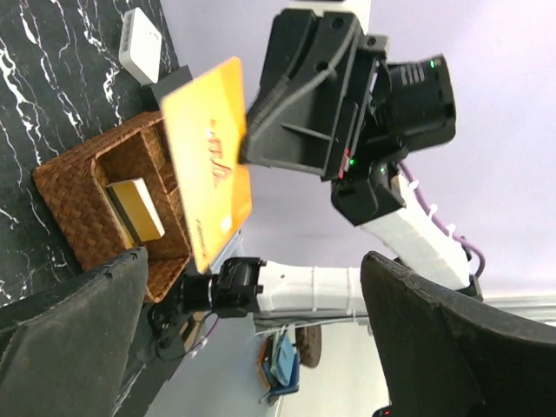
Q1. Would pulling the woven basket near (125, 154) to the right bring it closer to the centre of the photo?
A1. yes

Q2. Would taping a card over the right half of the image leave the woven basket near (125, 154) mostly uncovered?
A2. yes

